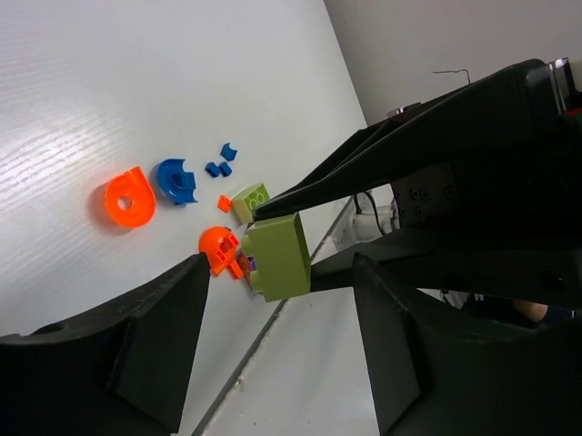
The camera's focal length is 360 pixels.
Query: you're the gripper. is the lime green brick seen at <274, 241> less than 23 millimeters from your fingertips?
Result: Yep
